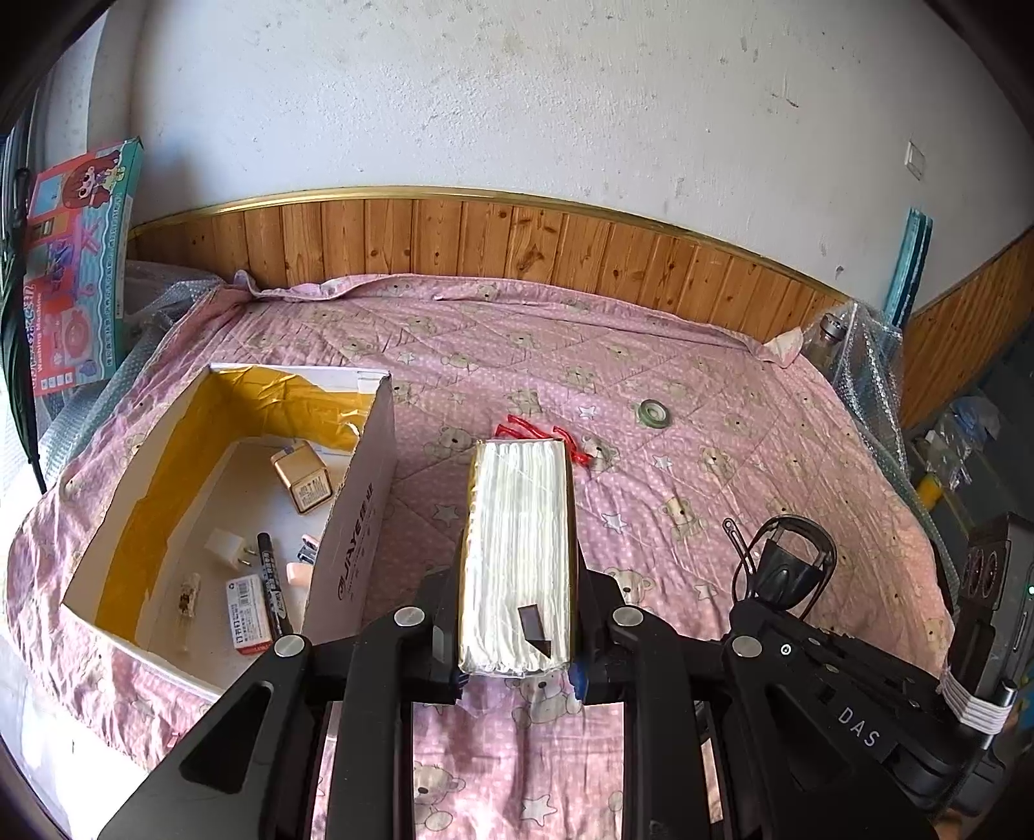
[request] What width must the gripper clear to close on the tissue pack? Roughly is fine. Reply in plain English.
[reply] 24mm wide.
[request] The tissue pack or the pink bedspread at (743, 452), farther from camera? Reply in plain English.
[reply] Farther: the pink bedspread
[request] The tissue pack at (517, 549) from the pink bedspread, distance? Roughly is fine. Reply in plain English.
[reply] Best guess: 567mm.
